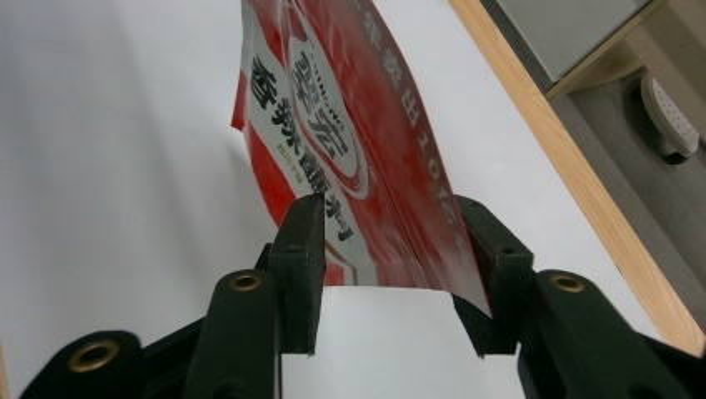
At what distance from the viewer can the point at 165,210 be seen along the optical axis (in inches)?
10.54

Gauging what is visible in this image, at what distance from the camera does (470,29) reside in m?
0.500

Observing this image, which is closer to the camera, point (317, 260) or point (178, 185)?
point (317, 260)

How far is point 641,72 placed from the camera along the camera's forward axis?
1.698 meters

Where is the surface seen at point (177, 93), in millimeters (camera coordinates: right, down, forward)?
(-150, -90, 309)

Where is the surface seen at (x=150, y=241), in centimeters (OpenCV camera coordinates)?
(-14.3, 3.1, 25.6)

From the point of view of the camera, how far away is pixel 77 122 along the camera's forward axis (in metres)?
0.274

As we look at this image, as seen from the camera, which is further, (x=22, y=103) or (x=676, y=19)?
(x=676, y=19)

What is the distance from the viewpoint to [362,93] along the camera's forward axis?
92 millimetres

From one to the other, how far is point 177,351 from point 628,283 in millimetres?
482

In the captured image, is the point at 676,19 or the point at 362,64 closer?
the point at 362,64

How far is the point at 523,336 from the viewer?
0.076 meters

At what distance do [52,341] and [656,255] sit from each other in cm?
167.2

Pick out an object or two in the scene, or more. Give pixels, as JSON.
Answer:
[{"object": "packet", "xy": [350, 157]}]

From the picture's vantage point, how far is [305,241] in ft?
0.259

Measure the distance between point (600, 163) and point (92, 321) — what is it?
1.648m

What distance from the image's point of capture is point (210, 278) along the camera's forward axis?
0.258m

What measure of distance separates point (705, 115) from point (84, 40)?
150.7 centimetres
